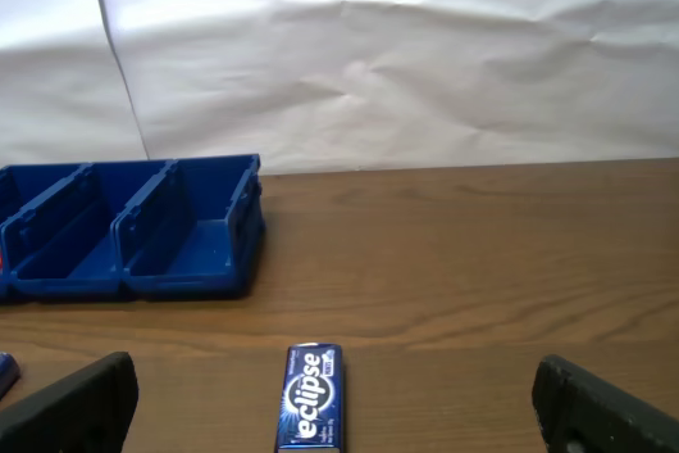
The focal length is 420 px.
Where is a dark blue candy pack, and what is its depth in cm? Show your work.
Location: (310, 418)
Edges: (282, 397), (342, 398)
Size in the image = sqrt((342 - 282)**2 + (398 - 397)**2) = 60 px
Physical size ~ 3.7 cm
Distance from the camera = focal length * physical size / size in the image = 420 * 3.7 / 60 = 25.9 cm
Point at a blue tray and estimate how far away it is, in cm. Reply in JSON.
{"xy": [145, 227], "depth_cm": 38.1}
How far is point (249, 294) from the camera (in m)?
0.387
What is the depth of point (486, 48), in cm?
51.3
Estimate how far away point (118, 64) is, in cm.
53.1
